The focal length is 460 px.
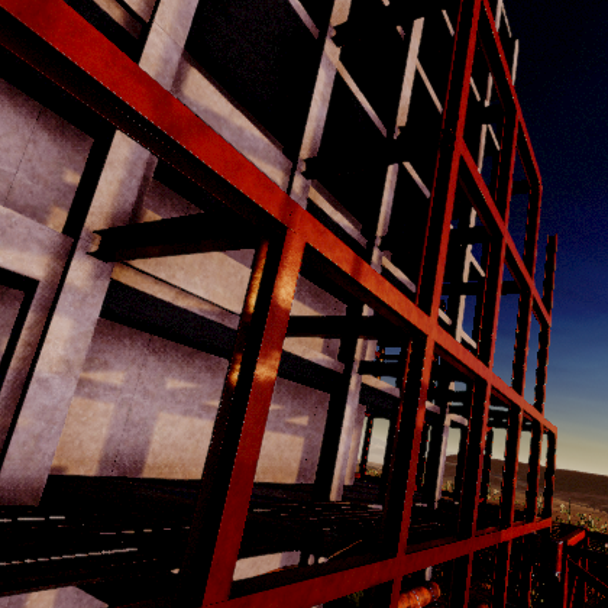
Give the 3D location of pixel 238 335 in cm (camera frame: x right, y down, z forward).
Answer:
(-66, 34, 494)

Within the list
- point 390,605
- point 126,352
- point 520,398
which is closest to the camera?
point 390,605

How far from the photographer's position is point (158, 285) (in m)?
8.75

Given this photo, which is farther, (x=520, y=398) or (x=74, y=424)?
(x=520, y=398)

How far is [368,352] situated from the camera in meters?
22.1

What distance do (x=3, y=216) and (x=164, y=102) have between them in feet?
13.4

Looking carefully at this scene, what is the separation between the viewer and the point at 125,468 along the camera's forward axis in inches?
486

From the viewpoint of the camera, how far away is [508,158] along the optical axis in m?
12.9

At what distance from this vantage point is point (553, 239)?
19.1 meters

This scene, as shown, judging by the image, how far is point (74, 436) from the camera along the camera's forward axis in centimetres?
1142

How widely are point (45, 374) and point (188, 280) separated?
2.95 m

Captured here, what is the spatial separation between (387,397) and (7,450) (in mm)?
12533

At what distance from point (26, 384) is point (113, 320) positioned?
17.5ft

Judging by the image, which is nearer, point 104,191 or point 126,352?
point 104,191

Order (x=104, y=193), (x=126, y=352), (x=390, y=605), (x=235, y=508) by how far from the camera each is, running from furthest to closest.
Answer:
(x=126, y=352) → (x=104, y=193) → (x=390, y=605) → (x=235, y=508)

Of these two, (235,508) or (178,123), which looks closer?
(178,123)

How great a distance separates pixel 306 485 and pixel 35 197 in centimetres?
1260

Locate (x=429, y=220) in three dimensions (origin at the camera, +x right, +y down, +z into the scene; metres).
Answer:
(2.47, -1.61, 8.92)

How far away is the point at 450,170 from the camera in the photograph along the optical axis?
8.89 meters

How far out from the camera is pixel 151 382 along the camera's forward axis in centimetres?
1301

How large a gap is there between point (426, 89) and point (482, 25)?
7.43 meters

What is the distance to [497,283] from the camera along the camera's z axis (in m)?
11.8

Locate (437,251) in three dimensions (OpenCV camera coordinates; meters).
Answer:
(2.56, -0.99, 8.61)
